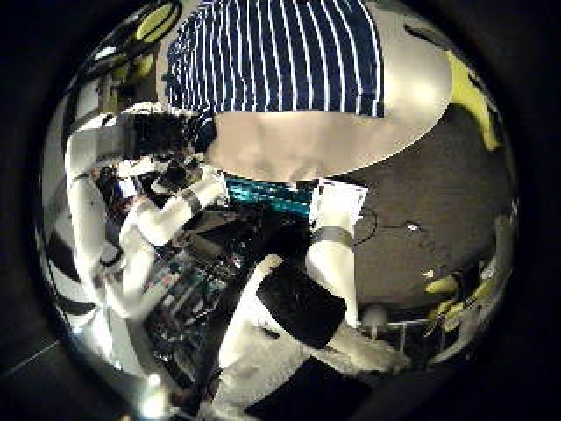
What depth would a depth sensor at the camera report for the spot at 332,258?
The spot at 332,258 sits about 19.3 cm away.
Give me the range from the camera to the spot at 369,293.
Roughly 162.9 cm.
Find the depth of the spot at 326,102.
17.9 cm or so.
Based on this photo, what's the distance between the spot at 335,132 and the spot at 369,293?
255.4 cm or so.
